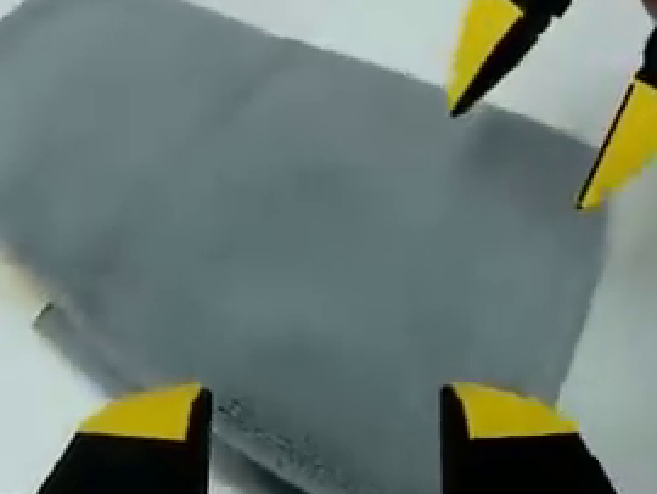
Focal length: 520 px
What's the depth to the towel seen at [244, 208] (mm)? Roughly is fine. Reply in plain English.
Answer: 209 mm, roughly.
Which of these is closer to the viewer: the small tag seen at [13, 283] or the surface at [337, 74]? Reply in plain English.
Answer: The small tag seen at [13, 283] sits closer.
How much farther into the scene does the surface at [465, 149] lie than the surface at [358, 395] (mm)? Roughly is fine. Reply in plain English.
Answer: Depth difference is 64 mm.
